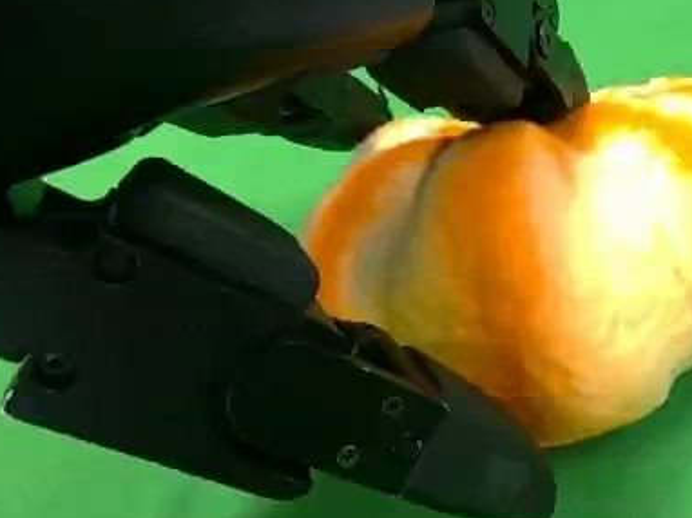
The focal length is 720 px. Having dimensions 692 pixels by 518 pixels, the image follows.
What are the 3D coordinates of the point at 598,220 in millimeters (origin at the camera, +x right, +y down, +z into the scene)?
(43, -7, 118)

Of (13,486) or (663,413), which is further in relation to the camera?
(13,486)

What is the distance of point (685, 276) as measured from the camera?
0.116 metres

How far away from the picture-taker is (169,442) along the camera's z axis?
0.089 m

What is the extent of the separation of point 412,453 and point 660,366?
0.050 m

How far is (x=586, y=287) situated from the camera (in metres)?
0.114

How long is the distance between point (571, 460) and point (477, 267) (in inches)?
1.73

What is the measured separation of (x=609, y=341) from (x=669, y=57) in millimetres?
142

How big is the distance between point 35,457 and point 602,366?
0.507ft

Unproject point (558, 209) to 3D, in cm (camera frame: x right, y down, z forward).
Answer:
(3.6, -0.8, 11.8)

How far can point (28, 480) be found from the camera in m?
0.196

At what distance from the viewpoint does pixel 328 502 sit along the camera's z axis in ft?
0.493

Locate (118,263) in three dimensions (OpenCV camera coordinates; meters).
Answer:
(-0.025, 0.000, 0.084)

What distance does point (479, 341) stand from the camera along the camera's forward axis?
121 millimetres

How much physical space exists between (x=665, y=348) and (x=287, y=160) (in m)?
0.177

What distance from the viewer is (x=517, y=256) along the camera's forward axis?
0.116 metres

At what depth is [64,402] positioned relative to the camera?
0.085m

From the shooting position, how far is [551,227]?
4.60 inches
